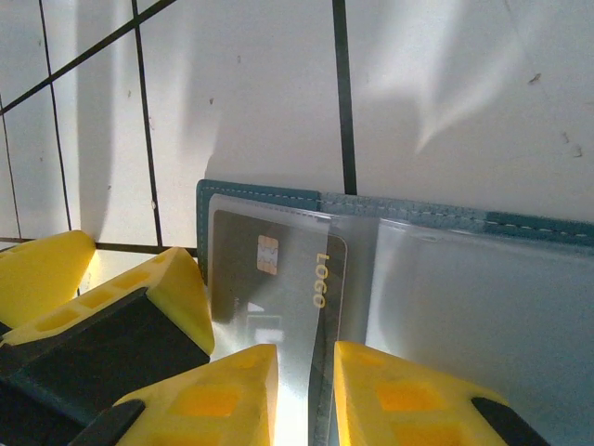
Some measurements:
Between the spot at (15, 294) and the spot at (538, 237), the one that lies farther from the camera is the spot at (15, 294).
